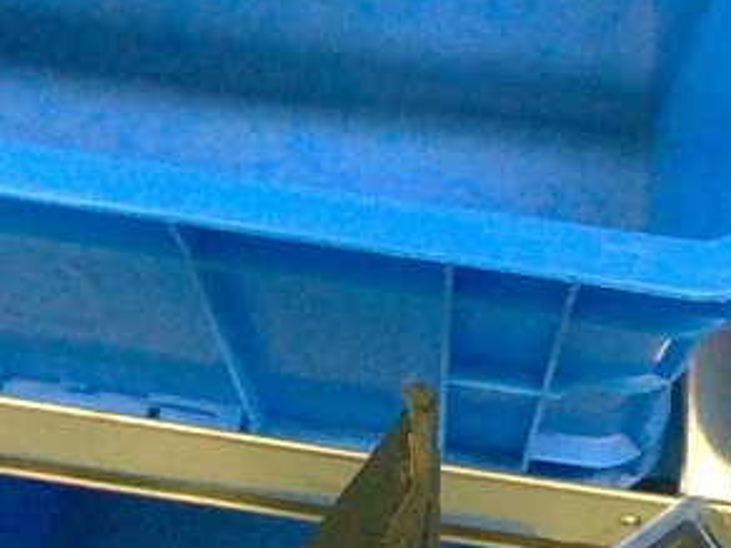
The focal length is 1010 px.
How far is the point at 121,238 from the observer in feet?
0.810

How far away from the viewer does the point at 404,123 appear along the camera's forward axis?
43.8 cm

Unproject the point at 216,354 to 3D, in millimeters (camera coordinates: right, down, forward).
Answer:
(-44, 24, 310)

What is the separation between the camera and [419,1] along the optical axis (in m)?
0.470

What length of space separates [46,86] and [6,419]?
158 mm

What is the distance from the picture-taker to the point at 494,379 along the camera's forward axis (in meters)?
0.282

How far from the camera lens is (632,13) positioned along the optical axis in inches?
18.00

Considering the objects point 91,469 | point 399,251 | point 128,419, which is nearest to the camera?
point 399,251

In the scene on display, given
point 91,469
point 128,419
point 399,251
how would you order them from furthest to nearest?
1. point 91,469
2. point 128,419
3. point 399,251

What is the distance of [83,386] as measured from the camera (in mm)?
359

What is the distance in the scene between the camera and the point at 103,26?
0.473 metres

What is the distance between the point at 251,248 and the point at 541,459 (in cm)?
13.7

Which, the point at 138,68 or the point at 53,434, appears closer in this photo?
the point at 53,434

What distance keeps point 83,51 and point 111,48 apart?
1.2 centimetres

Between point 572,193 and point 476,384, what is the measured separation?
0.509 ft

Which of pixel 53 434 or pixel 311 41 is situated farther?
pixel 311 41

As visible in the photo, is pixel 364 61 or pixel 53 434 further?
pixel 364 61

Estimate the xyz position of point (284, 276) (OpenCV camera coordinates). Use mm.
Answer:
(-19, 1, 249)

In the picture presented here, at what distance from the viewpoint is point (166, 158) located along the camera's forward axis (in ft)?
1.430

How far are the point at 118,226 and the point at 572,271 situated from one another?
0.349 feet

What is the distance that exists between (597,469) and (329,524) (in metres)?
0.268

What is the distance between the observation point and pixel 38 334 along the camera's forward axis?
0.324 m

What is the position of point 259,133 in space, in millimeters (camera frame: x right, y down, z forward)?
(-46, -61, 441)
